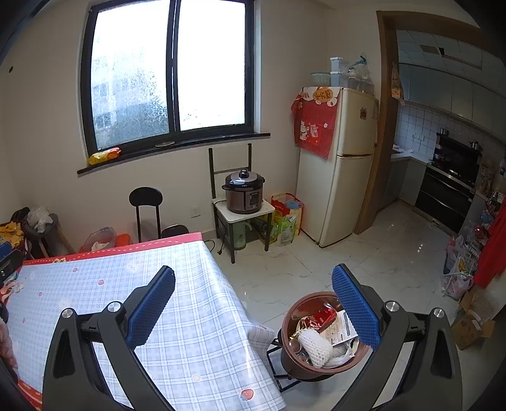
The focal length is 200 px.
Input: If the red packet @ (324, 316) is handed over to where the pressure cooker sits, which way does it travel in the image, right or left?
(A) left
(B) right
Output: A
Input: If this photo were converted to a disparity image with closer points shown lighter, which would be darker, the red packet @ (324, 316) or the pressure cooker?
(A) the pressure cooker
(B) the red packet
Output: A
